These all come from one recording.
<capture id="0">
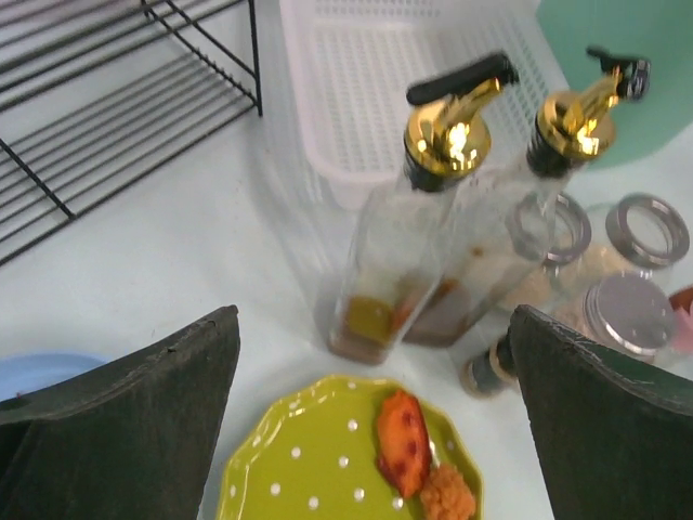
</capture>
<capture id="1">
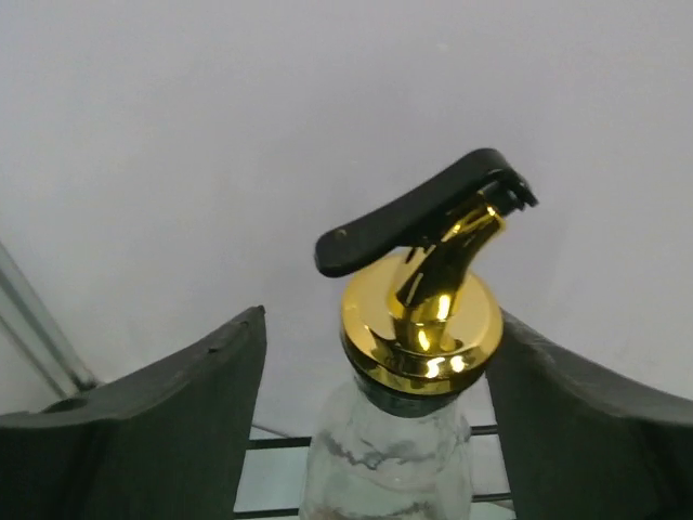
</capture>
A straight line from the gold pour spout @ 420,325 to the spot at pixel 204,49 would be 7.4 in long.
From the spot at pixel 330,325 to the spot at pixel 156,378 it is 9.5 in.
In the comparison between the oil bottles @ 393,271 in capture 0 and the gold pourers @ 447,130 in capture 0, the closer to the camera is the gold pourers.
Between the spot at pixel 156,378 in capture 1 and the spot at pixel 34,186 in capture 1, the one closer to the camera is the spot at pixel 156,378 in capture 1.
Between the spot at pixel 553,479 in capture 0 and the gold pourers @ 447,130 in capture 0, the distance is 4.9 in.
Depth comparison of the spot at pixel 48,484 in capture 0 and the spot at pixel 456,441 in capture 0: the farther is the spot at pixel 456,441 in capture 0.
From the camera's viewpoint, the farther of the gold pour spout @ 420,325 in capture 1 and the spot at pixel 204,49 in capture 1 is the spot at pixel 204,49 in capture 1.
